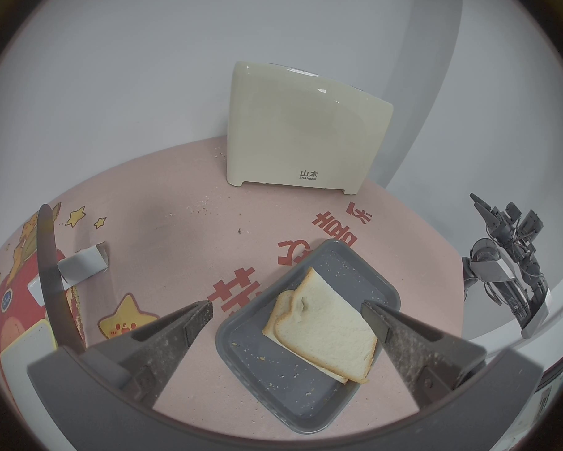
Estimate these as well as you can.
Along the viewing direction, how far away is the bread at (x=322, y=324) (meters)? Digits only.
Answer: 0.154
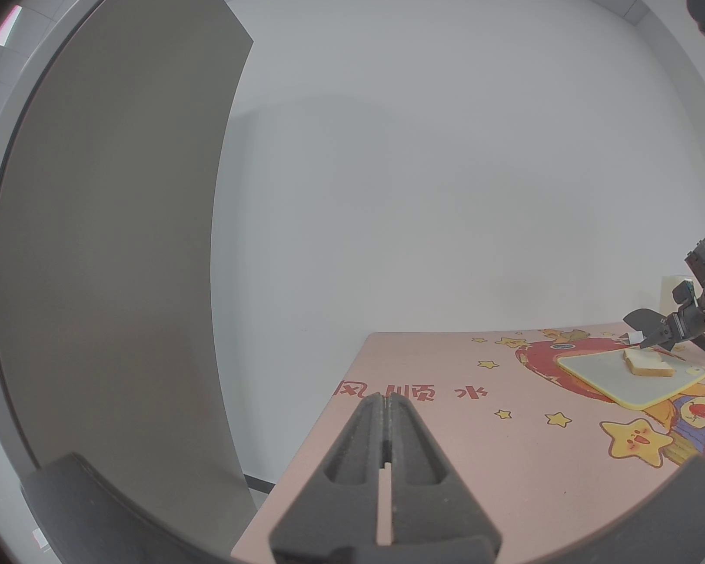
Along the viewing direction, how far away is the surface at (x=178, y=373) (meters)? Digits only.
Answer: 0.407
